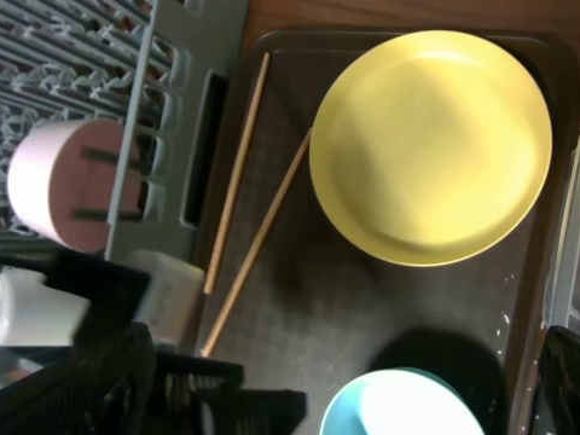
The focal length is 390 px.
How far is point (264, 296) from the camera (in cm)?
36.3
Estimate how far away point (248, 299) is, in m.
0.368
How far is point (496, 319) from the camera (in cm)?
29.5
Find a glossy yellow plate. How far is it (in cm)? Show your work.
Pixel: (433, 137)
Opposite edges: (311, 148), (550, 148)
Size in the image = 550 - 311 = 239 px
Physical size ≈ 18.9 cm
Depth = focal length × physical size / size in the image = 390 × 18.9 / 239 = 30.8 cm
